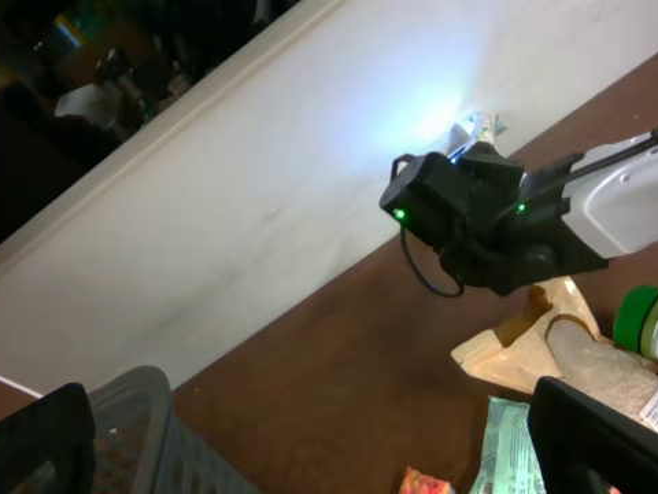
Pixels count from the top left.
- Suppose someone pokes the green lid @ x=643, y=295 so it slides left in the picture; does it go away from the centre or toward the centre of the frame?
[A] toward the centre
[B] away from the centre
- A
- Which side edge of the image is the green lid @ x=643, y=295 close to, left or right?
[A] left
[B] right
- B
